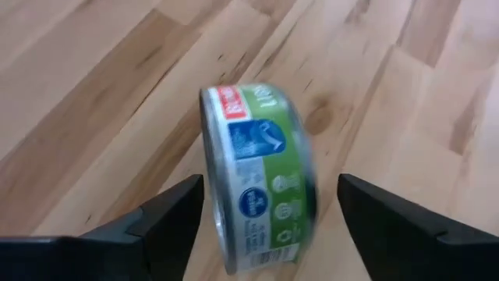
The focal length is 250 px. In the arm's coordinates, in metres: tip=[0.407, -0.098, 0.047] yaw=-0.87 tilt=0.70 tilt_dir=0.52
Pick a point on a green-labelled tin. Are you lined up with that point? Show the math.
Green-labelled tin: at (257, 147)
Where the gripper would land if lowered straight down: (274, 187)
Gap right in the image ~ -0.013 m
Gap up in the image ~ 0.008 m
Image right, in the arm's axes = (cos(yaw), sin(yaw)) = (cos(-0.87), sin(-0.87)) = (0.645, -0.764)
Image up, in the arm's axes = (-sin(yaw), cos(yaw)) = (0.764, 0.645)
Move = gap right * image right + gap up * image up = -0.013 * (0.645, -0.764) + 0.008 * (0.764, 0.645) = (-0.002, 0.015) m
Goal = tip + move = (0.407, -0.098) + (-0.002, 0.015) = (0.405, -0.083) m
Distance to move = sqrt((-0.002)**2 + 0.015**2) = 0.015 m
Lined up (within 0.02 m)? 0.015 < 0.02, so yes
